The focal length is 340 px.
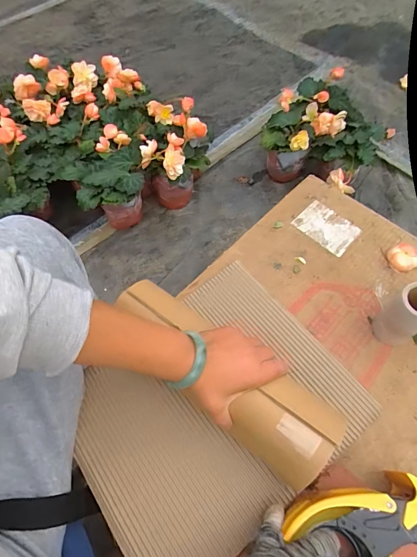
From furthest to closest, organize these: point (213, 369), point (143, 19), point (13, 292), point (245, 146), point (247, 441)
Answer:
point (143, 19) → point (245, 146) → point (247, 441) → point (213, 369) → point (13, 292)

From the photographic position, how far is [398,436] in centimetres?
43.1

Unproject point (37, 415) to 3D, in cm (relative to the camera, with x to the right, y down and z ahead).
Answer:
(-17.8, 14.2, 35.9)

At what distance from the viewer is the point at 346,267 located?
0.551 meters

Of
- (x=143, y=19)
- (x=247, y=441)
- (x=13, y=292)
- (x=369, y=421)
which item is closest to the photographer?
(x=13, y=292)

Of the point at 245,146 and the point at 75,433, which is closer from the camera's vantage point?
the point at 75,433

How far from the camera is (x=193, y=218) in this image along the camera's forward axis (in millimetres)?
923

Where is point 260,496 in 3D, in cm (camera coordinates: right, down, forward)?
(6.1, 25.4, 40.3)

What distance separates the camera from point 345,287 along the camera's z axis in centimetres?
53.4

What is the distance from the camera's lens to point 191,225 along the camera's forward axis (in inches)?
35.85

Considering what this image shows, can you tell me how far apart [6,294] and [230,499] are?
1.145 ft

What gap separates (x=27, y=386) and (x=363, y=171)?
0.929 m

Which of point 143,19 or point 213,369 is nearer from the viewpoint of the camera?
point 213,369

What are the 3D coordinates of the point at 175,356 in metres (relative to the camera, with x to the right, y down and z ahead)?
(-0.030, 0.072, 0.320)

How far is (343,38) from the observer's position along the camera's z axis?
123.2cm

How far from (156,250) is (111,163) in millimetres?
229

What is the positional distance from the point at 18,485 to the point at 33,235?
25.0 centimetres

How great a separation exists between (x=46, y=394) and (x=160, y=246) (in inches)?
22.00

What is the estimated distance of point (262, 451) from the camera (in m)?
0.373

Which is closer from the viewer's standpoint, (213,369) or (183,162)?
(213,369)

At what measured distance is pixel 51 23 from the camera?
1.509 metres

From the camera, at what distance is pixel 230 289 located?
53.6 cm

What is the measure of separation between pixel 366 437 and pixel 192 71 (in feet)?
4.240
